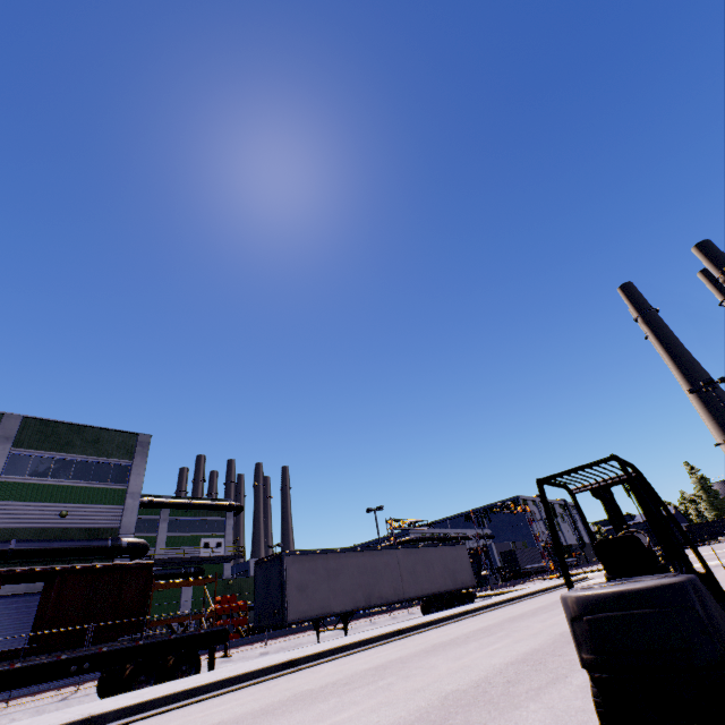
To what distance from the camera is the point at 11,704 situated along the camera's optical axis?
1301cm

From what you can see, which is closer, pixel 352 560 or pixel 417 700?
pixel 417 700

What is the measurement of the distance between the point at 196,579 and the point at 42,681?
60.6 ft

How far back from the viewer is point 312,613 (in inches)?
639

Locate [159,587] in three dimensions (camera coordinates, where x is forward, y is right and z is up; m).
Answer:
(26.52, -14.87, -16.45)

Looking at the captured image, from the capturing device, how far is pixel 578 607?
308 cm

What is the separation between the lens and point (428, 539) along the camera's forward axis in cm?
6731

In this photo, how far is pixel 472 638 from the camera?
414 inches

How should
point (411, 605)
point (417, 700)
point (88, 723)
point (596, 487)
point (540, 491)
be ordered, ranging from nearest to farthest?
point (540, 491)
point (596, 487)
point (417, 700)
point (88, 723)
point (411, 605)

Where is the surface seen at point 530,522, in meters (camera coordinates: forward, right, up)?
(49.72, 23.07, -21.99)

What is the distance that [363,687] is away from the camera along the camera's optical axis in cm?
704

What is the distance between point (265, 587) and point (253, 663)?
18.0 feet

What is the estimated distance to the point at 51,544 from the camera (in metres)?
21.4

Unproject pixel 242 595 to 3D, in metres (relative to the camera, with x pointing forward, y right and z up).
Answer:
(36.41, -12.00, -23.38)

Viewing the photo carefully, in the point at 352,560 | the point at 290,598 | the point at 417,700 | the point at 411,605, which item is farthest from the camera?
the point at 411,605

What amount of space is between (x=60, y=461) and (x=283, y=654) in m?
22.2

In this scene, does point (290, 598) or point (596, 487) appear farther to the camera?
point (290, 598)

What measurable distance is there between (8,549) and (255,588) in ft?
48.3

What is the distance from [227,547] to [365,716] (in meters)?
46.8

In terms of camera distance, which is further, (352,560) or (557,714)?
(352,560)

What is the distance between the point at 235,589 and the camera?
36.1 meters

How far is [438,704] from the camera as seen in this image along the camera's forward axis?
204 inches

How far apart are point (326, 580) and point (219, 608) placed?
49.9 ft
